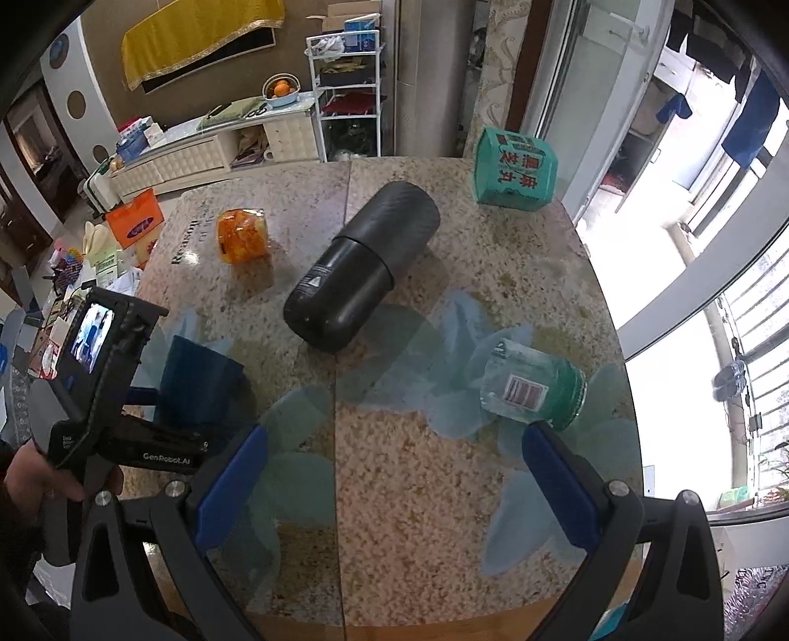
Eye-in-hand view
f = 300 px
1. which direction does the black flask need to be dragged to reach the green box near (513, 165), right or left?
Right.
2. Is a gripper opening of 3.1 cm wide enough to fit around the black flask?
No.
